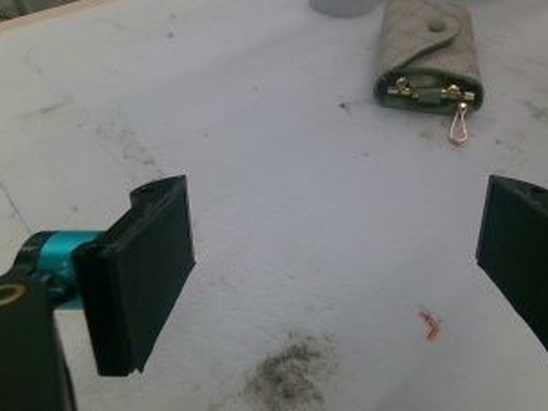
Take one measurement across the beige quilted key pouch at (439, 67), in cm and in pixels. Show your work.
Actual span ≈ 5.6 cm
Opposite edges: (379, 61), (478, 72)
Apparent span = sqrt((478 - 379)^2 + (72 - 61)^2) = 100 px
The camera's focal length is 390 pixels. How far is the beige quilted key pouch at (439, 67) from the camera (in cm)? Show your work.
Distance = focal length * actual span / apparent span = 390 * 5.6 / 100 = 21.8 cm
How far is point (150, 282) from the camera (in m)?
0.08
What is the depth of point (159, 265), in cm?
8.5
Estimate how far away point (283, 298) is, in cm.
15.1
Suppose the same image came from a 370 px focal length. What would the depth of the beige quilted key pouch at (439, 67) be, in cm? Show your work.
Distance = focal length * actual span / apparent span = 370 * 5.6 / 100 = 20.7 cm
